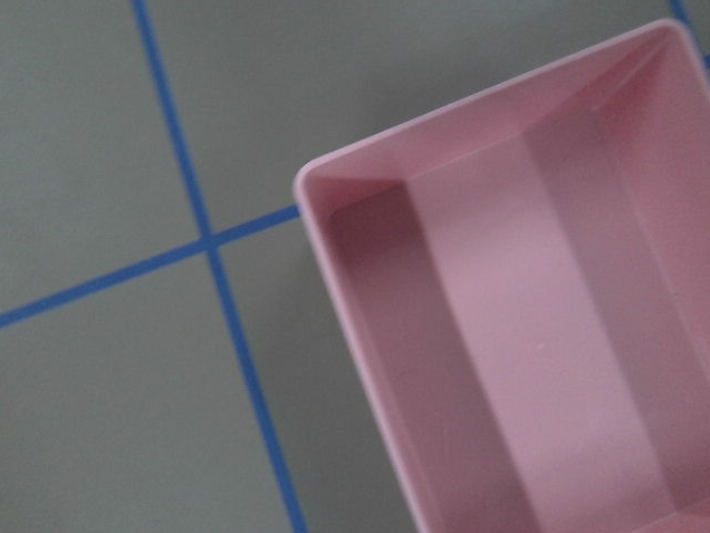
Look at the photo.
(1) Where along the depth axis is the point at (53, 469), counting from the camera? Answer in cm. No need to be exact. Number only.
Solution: 39
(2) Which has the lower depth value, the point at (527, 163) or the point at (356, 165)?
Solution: point at (356, 165)
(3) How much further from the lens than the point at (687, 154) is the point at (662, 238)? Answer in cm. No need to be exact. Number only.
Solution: 5
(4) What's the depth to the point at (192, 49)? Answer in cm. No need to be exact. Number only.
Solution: 41
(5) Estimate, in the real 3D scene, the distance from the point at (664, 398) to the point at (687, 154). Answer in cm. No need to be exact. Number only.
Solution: 18
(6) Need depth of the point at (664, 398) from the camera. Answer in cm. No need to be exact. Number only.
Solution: 38
